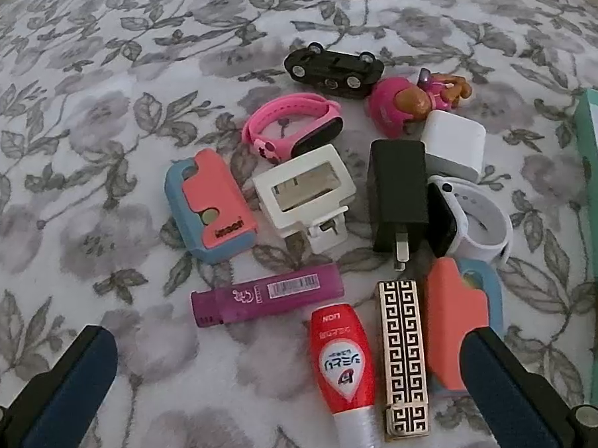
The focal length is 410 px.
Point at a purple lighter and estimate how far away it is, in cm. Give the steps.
Position in the image: (271, 295)
Endpoints: (193, 312), (341, 280)
Size in the image = √((341 - 193)² + (312 - 280)²) = 151 px
Real size ≈ 8.1 cm
Distance from the camera = focal length · real size / size in the image = 410 · 8.1 / 151 = 22.0 cm
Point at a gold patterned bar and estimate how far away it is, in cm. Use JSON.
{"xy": [399, 298], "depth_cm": 19.9}
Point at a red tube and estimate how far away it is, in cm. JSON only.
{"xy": [344, 366], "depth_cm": 17.9}
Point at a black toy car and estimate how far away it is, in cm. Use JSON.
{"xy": [340, 74], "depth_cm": 28.4}
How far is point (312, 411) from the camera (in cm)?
18.6
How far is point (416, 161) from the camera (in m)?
0.213
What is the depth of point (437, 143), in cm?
23.6
